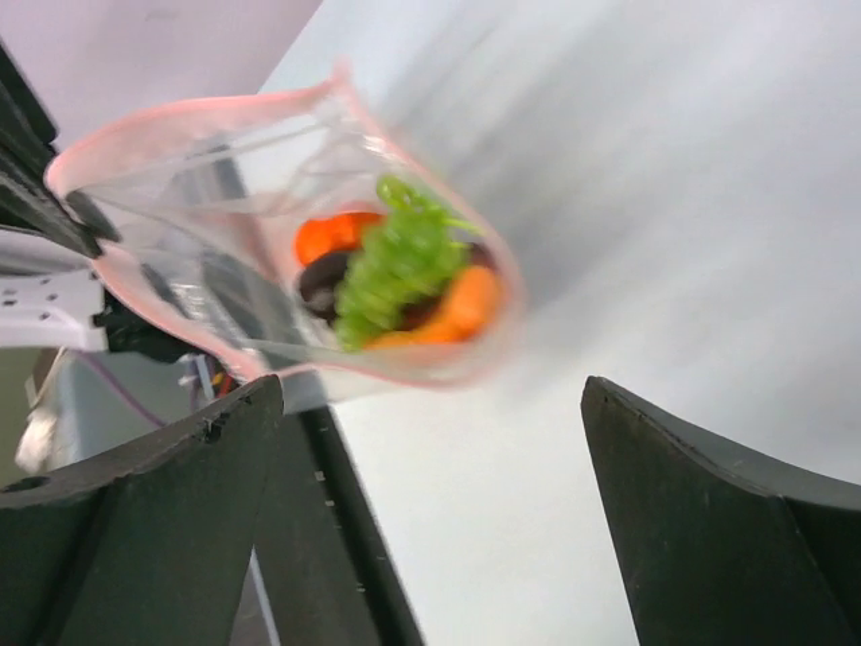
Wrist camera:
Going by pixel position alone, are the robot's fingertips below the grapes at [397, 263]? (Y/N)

Y.

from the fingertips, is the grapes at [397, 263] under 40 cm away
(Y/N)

Y.

